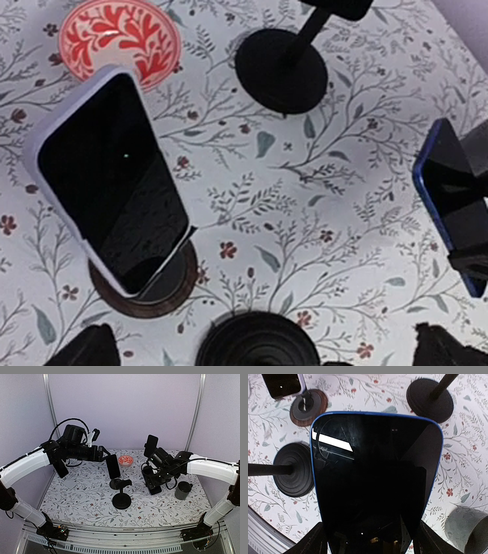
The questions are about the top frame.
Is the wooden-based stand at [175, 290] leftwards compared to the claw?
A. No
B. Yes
B. Yes
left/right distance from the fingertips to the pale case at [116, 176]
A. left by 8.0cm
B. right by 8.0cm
A. left by 8.0cm
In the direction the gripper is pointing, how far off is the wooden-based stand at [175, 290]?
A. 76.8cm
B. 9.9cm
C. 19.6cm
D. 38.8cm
C. 19.6cm
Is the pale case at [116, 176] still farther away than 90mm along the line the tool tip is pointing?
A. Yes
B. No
A. Yes
